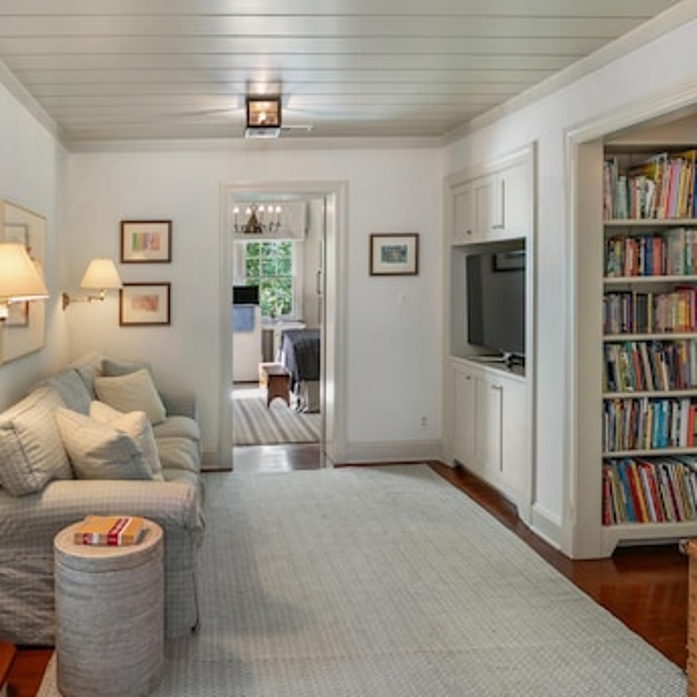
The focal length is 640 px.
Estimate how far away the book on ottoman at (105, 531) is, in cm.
222.1
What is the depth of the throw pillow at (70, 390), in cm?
351.8
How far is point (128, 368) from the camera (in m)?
4.410
